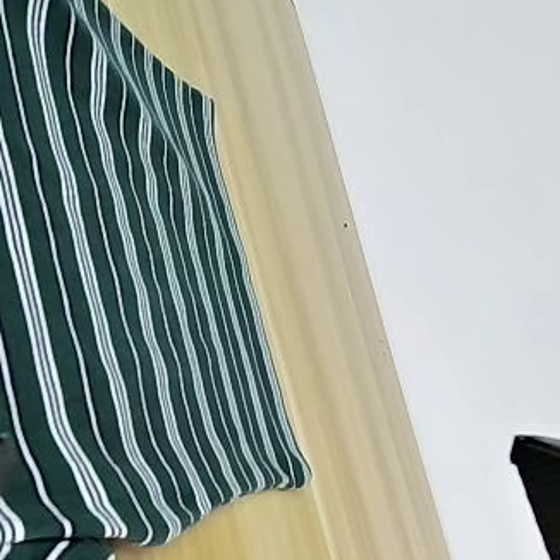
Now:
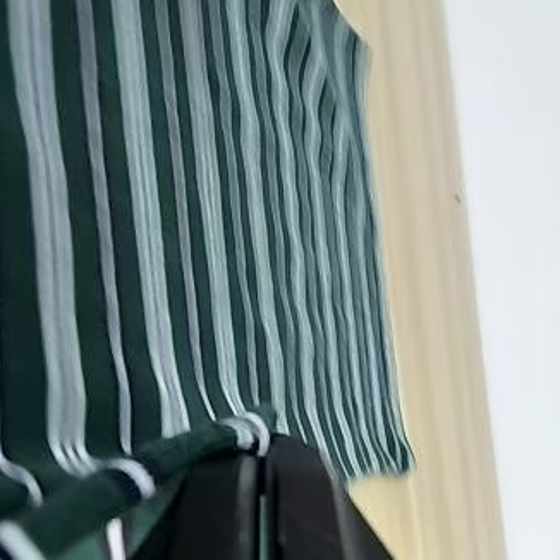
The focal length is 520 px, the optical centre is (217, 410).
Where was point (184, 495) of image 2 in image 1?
on the gripper
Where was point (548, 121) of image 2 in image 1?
[402, 141]
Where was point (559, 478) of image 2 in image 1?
[472, 463]
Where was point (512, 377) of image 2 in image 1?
[414, 376]
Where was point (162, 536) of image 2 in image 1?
on the gripper
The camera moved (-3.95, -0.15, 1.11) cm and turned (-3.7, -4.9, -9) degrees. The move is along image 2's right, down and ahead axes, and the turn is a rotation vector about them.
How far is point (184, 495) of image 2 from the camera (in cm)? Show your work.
In image 1: it moves with the camera, so can't triangulate
Estimated depth ≈ 7.4 cm
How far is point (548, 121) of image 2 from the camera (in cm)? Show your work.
In image 1: (402, 141)
Lens distortion: small
Without the rotation = (402, 141) rotated by (3.7, 4.9, 9) degrees = (508, 124)
Shift in x = 508 - 548 = -40 px
Pixels from centre = 508 - 217 = 291 px
Depth = (focal length · move right - pixels from centre · move ahead) / shift = (520 · (-3.95) - 291 · 1.11) / (-40) = (-2054 - 323.01) / (-40) = -2377.01 / (-40) = 59.4 cm
